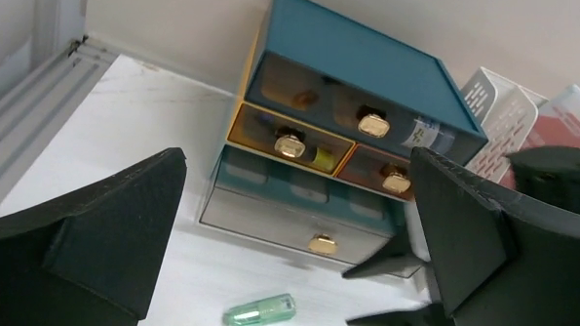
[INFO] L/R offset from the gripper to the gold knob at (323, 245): right 2 cm
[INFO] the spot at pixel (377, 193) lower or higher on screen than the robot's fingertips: lower
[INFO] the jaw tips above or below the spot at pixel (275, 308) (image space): above
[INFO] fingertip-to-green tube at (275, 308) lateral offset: left 3 cm
